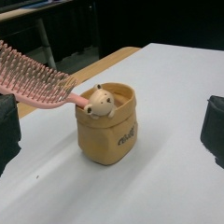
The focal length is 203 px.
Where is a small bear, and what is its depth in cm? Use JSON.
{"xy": [99, 101], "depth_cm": 20.4}
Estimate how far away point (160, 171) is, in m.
0.24
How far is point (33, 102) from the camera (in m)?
0.18
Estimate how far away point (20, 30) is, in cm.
163.1
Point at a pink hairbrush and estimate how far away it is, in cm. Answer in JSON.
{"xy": [8, 67], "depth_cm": 18.1}
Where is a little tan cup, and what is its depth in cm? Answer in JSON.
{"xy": [108, 123], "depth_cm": 22.6}
